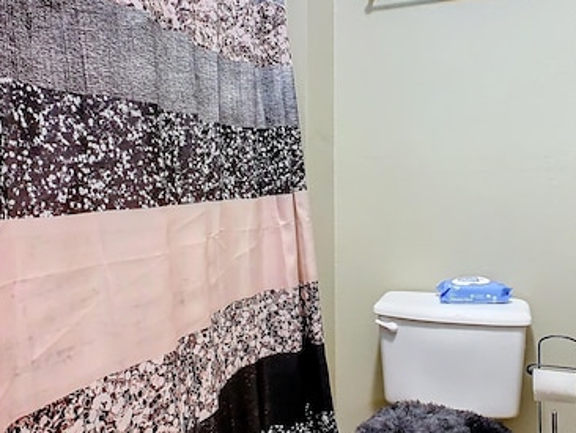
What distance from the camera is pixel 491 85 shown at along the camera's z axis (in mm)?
1563

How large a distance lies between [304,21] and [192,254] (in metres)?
0.88

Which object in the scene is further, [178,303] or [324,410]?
[324,410]

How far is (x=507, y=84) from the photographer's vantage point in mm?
1544

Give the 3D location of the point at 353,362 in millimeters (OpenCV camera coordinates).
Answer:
(234, 510, 1771)

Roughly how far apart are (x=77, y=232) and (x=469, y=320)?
1.07m

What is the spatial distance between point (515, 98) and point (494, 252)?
503 millimetres

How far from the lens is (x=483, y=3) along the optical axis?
61.2 inches

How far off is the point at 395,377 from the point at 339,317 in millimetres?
331

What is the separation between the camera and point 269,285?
1.33 meters

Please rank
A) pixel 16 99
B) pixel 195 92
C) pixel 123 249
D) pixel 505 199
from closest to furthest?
1. pixel 16 99
2. pixel 123 249
3. pixel 195 92
4. pixel 505 199

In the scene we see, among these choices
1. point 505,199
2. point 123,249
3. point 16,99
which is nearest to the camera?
point 16,99

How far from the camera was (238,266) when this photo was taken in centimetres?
123

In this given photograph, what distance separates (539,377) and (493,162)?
0.67 m

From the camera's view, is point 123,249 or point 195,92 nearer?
point 123,249

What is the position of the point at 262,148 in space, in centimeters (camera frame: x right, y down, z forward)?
(-6, -18, 131)

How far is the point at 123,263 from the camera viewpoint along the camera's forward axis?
862 millimetres

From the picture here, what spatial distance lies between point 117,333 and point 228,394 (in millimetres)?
459

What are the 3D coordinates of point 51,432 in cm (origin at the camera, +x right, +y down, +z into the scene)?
(-33, 30, 75)

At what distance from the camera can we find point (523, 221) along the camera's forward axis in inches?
60.9

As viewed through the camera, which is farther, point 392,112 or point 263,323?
point 392,112

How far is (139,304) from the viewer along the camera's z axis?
0.89m

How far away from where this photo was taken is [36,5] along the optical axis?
0.73 meters
